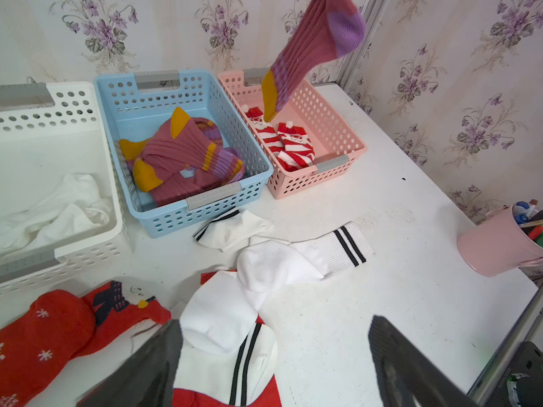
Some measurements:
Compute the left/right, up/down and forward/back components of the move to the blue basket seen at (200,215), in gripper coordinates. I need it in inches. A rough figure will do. left: 5 in / down: 4 in / forward: 10 in
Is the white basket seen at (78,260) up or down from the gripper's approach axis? down
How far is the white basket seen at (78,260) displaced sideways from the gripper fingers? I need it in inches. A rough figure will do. left: 9 in
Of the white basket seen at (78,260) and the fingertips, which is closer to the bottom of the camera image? the fingertips
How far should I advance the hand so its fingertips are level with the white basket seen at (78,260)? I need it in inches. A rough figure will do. 6 in
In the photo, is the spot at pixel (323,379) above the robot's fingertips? no
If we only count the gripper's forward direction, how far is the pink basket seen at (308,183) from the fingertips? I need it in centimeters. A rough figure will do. 36 cm
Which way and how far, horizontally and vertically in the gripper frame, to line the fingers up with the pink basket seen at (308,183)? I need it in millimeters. right: 62 mm / down: 89 mm
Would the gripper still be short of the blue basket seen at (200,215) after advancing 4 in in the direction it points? yes
